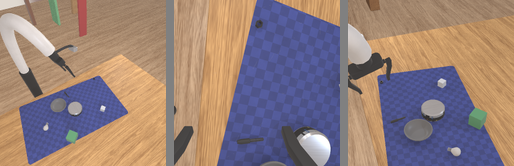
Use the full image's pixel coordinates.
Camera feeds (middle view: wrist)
Operator: In the end effector's frame, what is the left/right and up/down move toward the nut?
Options: right 3.8 cm and up 10.3 cm | left 3.8 cm and down 10.3 cm | right 3.8 cm and down 10.3 cm | left 3.8 cm and up 10.3 cm
Robot: right 3.8 cm and up 10.3 cm
Operator: Quick one: is the plug leftward of the tool tip?
Options: No | Yes
Robot: No
Operator: How far must I translate sideways so my jaws align with the can?
Options: right 14.8 cm | left 14.8 cm
Robot: right 14.8 cm
Operator: Estimate the vertical offset, in the end effector's frame, from the end-effector axis to the plug.
Options: up 11.1 cm | down 11.1 cm
Robot: down 11.1 cm
Operator: How far is it, along the gripper's heading, from the fingertips to the nut?
Options: 8.0 cm | 17.5 cm | 38.4 cm
Robot: 17.5 cm
Operator: What forward advance puts the fingertips level with the plug?
Options: 84.1 cm | 38.8 cm | 17.9 cm | 8.2 cm
Robot: 8.2 cm
Operator: Please tell me the depth of the can as seen from the camera.
Options: 26.3 cm | 12.7 cm | 54.4 cm
Robot: 26.3 cm
